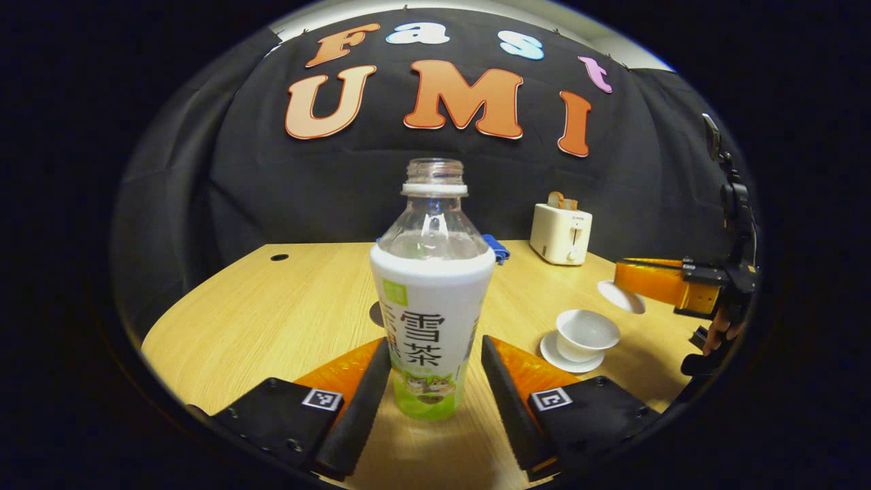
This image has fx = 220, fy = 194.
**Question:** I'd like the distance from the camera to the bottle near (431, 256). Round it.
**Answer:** 9 centimetres

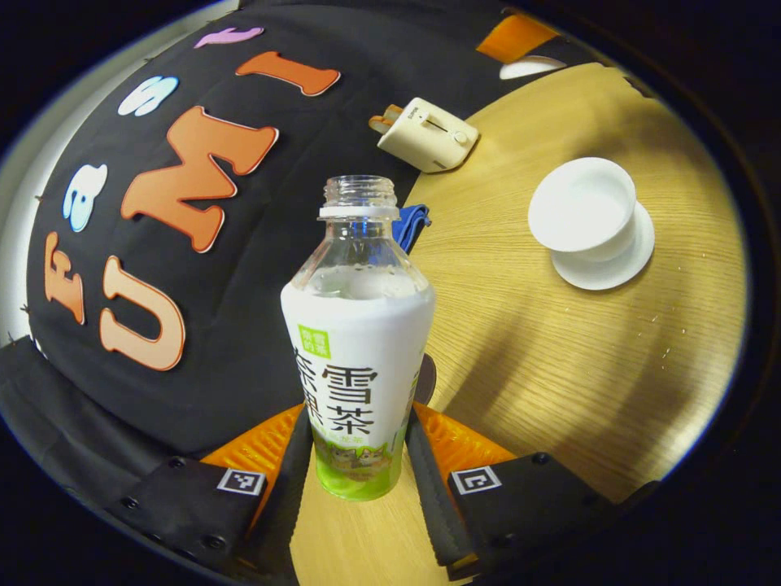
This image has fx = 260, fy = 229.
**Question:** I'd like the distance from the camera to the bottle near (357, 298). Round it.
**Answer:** 8 centimetres

